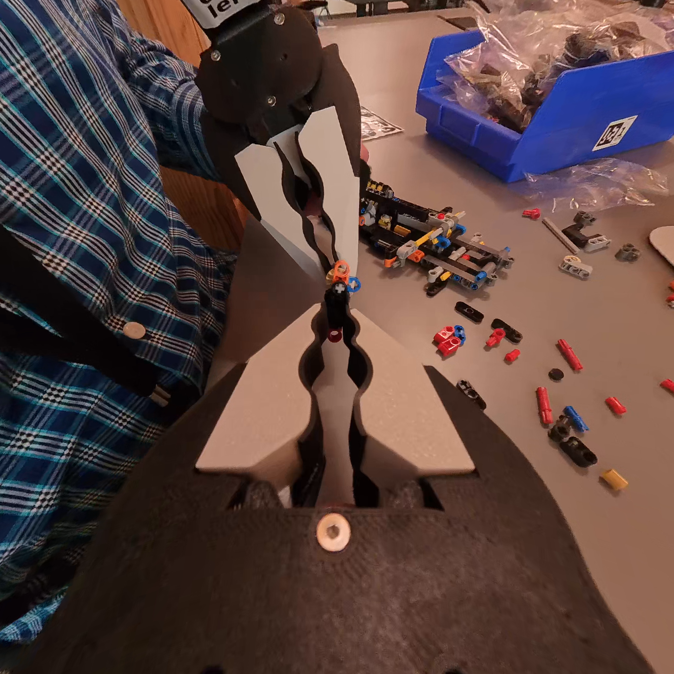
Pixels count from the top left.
Prompt: Depth estimate for the point at (157, 82), please. Report lengths in mm. Digits only.
Response: 255

Prompt: Tell me if the point at (262, 53) is beyond 240mm from the camera. Yes or no?
Response: no

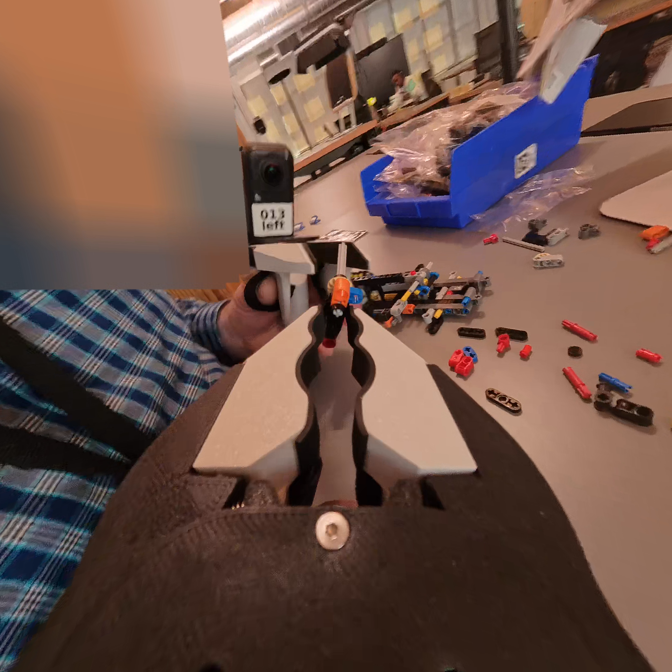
Prompt: Depth estimate for the point at (233, 631), please. Report lengths in mm. Digits only.
Response: 39

Prompt: Tell me if the point at (653, 72) is beyond 4000mm from the camera. Yes or no?
Response: no

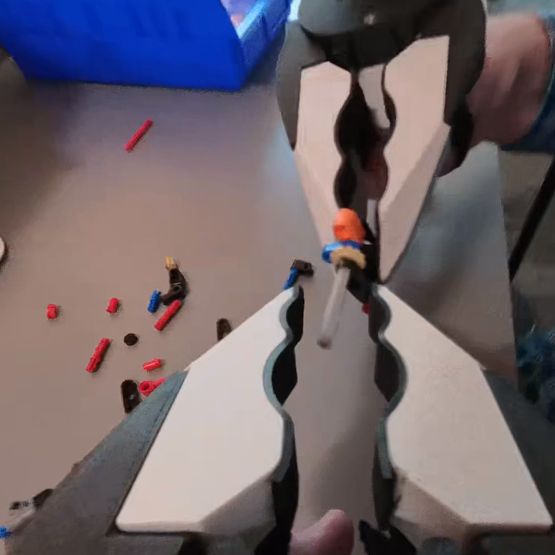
Prompt: Depth estimate for the point at (97, 333), please. Report lengths in mm. Digits only.
Response: 285

Prompt: Tell me if the point at (312, 128) is beyond 360mm from the camera. Yes or no?
Response: no

